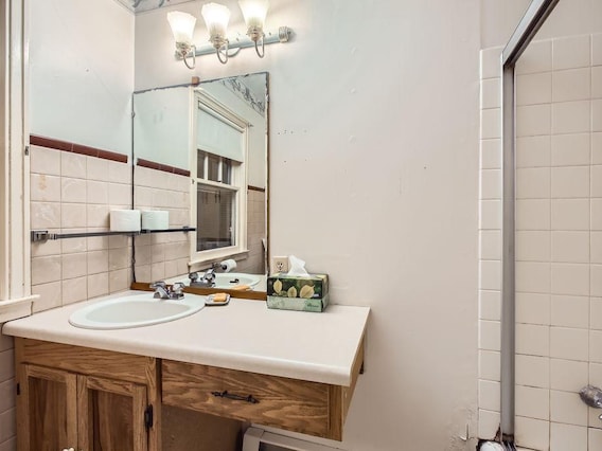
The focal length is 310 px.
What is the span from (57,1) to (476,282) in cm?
199

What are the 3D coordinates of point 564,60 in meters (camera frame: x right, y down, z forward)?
(0.92, -0.58, 1.07)

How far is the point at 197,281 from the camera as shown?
147 cm

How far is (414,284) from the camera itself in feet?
4.01

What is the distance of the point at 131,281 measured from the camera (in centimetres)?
158

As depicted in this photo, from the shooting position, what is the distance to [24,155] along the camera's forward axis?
111cm

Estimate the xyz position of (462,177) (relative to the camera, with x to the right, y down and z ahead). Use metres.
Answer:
(0.62, -0.19, 1.17)

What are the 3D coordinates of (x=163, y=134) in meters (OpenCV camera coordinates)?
(-0.69, -0.45, 1.55)

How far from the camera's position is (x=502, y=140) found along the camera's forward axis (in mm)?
1112

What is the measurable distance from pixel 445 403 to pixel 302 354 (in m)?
0.76

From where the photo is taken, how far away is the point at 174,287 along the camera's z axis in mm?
1401

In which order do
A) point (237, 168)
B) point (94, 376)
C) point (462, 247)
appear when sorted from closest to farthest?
point (94, 376)
point (462, 247)
point (237, 168)

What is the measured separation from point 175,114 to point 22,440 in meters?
1.40

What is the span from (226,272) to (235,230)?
206mm

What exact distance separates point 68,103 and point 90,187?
35cm

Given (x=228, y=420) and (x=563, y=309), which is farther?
(x=228, y=420)

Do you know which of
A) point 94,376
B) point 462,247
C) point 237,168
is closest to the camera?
point 94,376

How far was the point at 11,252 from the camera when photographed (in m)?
1.07

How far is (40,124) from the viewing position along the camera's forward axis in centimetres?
118

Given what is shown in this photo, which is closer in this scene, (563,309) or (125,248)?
(563,309)

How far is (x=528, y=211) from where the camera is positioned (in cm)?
111

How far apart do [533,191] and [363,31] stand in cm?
91

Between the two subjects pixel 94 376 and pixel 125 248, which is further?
pixel 125 248
